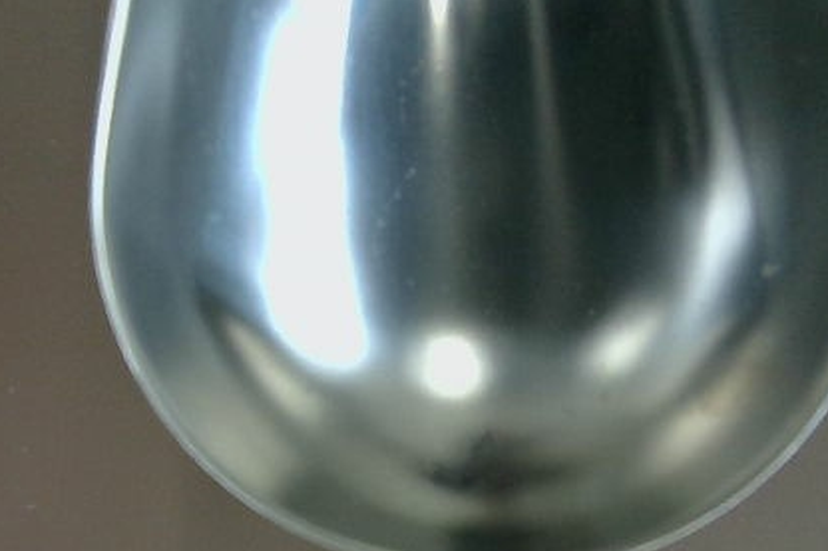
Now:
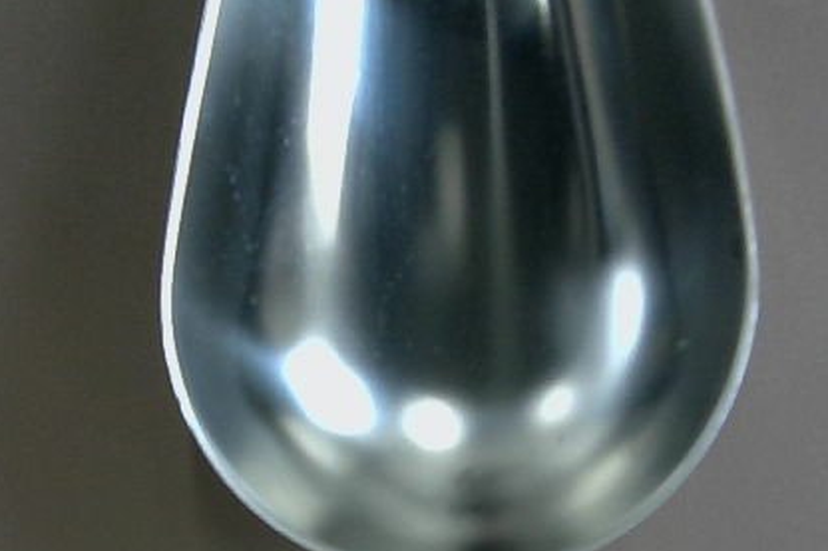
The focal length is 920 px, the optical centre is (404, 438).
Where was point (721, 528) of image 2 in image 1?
out of view
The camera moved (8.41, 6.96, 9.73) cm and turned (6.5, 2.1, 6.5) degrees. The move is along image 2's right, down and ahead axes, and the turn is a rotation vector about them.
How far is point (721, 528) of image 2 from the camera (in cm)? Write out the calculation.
Match in image 1: out of view, so can't triangulate
Estimated depth ≈ 19.6 cm
